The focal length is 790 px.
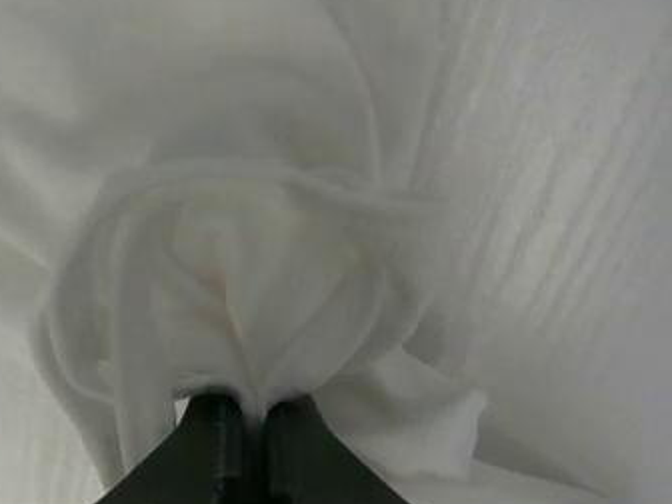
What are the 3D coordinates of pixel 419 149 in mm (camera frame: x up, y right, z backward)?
(20, 16, -155)

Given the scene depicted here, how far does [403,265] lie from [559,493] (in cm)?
7.3

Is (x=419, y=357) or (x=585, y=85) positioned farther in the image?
(x=419, y=357)

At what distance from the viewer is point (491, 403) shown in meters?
0.179

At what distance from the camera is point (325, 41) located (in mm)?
146

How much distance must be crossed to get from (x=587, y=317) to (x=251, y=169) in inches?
3.18

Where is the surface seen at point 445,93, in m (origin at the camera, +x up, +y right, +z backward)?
(0.030, 0.020, -0.151)

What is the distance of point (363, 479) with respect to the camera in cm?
9.1

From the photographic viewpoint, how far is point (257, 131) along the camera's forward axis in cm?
14.6

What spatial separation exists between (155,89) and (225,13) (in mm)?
19

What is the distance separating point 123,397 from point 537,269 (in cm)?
8.8

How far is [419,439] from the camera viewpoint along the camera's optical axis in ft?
0.527

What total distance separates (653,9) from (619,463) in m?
0.102

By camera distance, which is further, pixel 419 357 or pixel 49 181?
pixel 419 357

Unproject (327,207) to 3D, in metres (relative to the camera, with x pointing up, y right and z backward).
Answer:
(0.008, -0.002, -0.144)

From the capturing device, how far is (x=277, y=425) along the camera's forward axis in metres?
0.112

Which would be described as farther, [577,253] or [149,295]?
[577,253]

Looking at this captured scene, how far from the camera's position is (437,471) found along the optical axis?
16.7 centimetres

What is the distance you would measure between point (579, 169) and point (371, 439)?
0.220 ft

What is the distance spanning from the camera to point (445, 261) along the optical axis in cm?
16.4

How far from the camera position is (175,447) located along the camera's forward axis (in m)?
0.100
